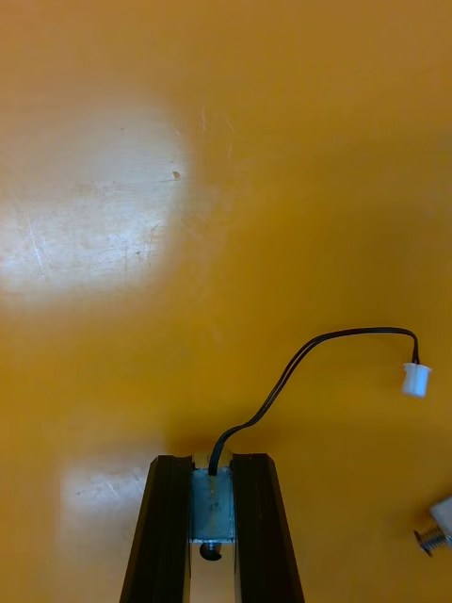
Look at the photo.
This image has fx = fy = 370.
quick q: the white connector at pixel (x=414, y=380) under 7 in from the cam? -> yes
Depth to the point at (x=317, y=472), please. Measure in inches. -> 4.4
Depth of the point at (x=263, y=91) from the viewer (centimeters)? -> 9.4
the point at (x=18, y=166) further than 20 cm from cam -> no
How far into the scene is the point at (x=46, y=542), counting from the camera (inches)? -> 4.7
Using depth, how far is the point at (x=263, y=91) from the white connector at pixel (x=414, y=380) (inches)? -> 3.5
